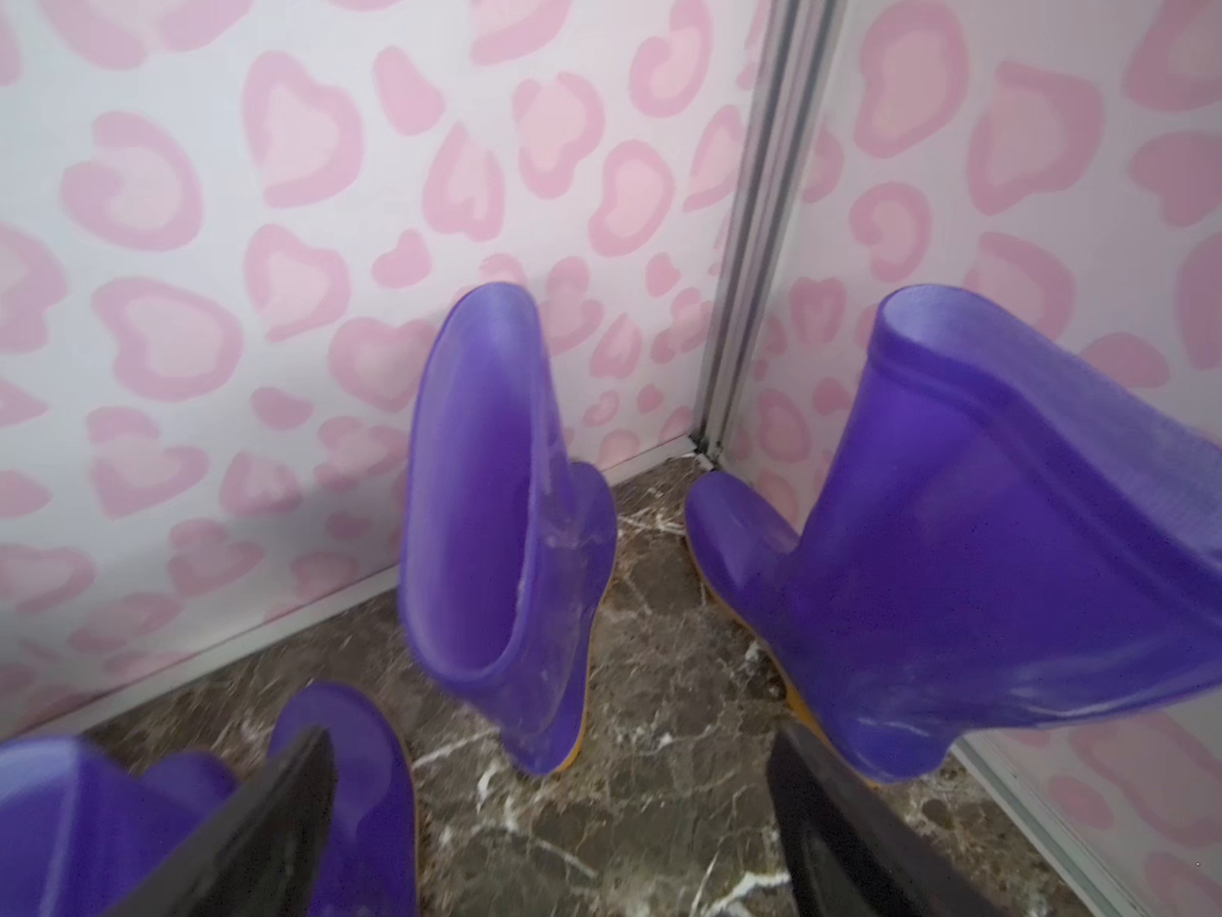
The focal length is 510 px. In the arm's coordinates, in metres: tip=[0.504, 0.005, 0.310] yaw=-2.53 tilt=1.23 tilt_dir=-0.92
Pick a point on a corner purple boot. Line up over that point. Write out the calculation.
Corner purple boot: pixel (1036, 565)
Spot straight below the gripper: (594, 913)
Offset right in the picture ≈ 0.164 m
Offset up in the picture ≈ 0.072 m
Picture right, in the arm's axes = (cos(yaw), sin(yaw)) = (cos(-2.53), sin(-2.53)) = (-0.819, -0.574)
Picture up, in the arm's axes = (-sin(yaw), cos(yaw)) = (0.574, -0.819)
Move = offset right × picture right + offset up × picture up = 0.164 × (-0.819, -0.574) + 0.072 × (0.574, -0.819) = (-0.093, -0.153) m
Target = tip + move = (0.504, 0.005) + (-0.093, -0.153) = (0.411, -0.148) m
Length of the move = √((-0.093)² + (-0.153)²) = 0.179 m
Lined up already (within 0.02 m)? 0.179 ≥ 0.02, so no
